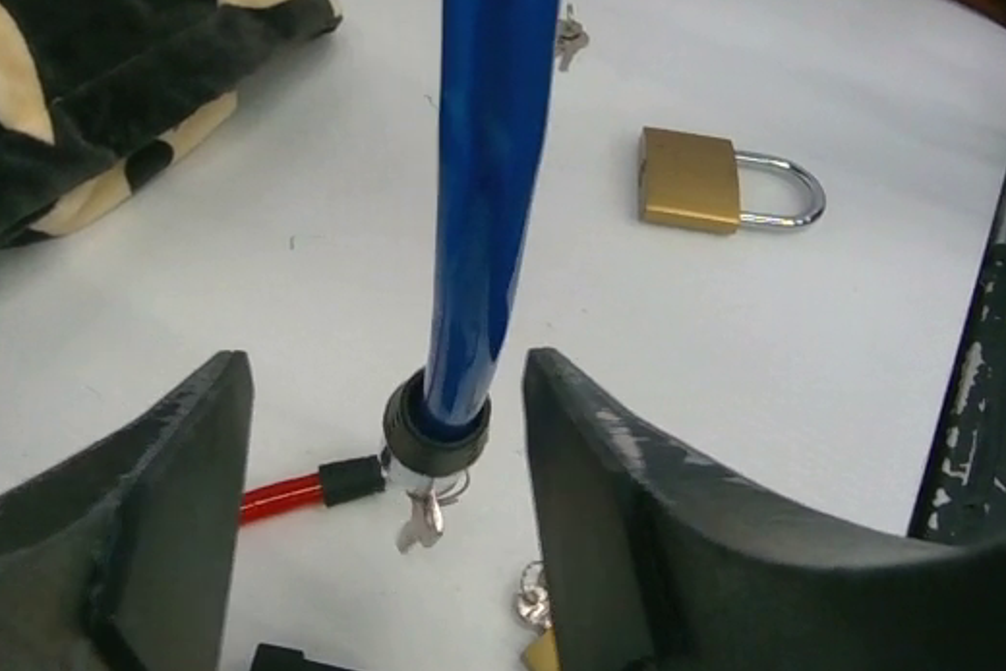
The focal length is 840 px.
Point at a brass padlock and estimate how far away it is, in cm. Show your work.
Location: (689, 161)
Endpoints: (638, 173), (826, 202)
Size in pixels = sqrt((826 - 638)^2 + (202 - 173)^2) = 190 px
Real size: about 10.8 cm
Depth = focal length * real size / size in pixels = 840 * 10.8 / 190 = 47.7 cm
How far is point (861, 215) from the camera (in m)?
0.459
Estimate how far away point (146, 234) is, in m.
0.436
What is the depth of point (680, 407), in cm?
37.9
